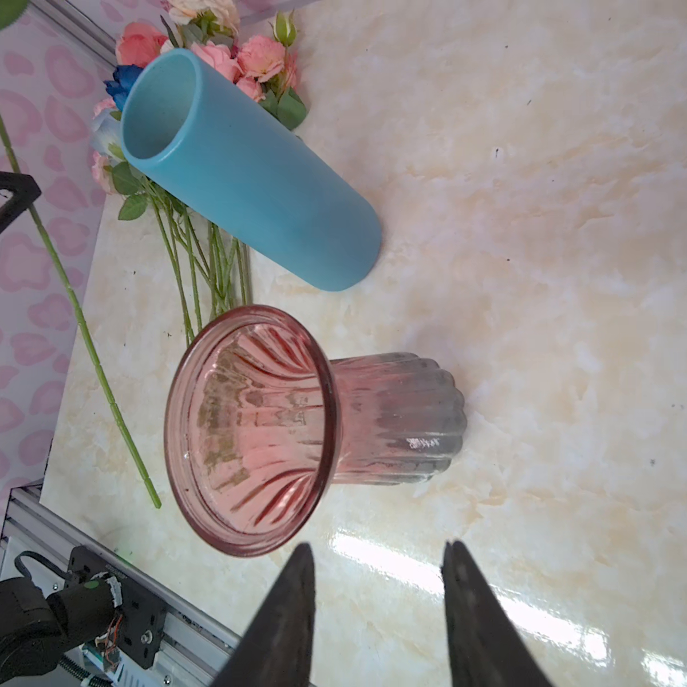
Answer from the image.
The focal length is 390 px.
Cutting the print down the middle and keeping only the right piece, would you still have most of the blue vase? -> no
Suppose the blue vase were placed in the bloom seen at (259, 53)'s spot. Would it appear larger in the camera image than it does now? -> no
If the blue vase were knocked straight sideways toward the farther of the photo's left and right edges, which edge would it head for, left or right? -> right
